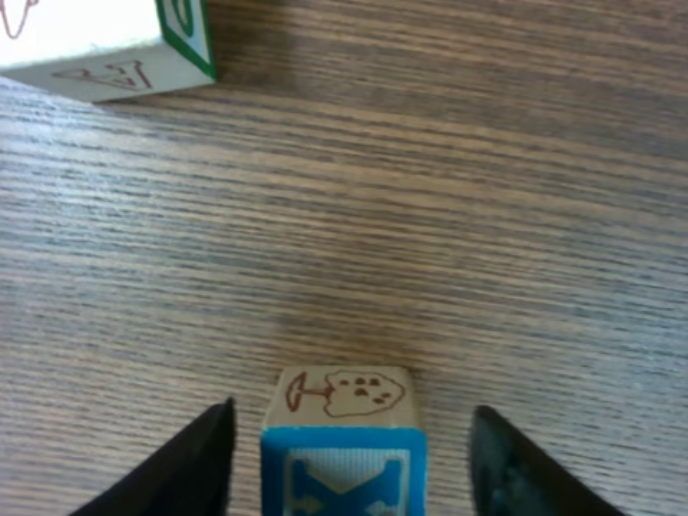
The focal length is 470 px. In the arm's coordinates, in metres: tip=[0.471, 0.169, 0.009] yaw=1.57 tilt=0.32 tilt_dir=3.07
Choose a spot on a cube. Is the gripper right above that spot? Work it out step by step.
Cube: pixel (343, 436)
Where the gripper would land: (351, 427)
Error right in the picture ≈ -0.002 m
Error up in the picture ≈ 0.005 m
Picture right, in the arm's axes = (cos(yaw), sin(yaw)) = (cos(1.57), sin(1.57)) = (0.001, 1.000)
Picture up, in the arm's axes = (-sin(yaw), cos(yaw)) = (-1.000, 0.001)
Move = error right × picture right + error up × picture up = -0.002 × (0.001, 1.000) + 0.005 × (-1.000, 0.001) = (-0.005, -0.002) m
New position = tip + move = (0.471, 0.169) + (-0.005, -0.002) = (0.466, 0.167) m
Distance to move = √((-0.005)² + (-0.002)²) = 0.005 m
Lined up (within 0.02 m)? 0.005 < 0.02, so yes
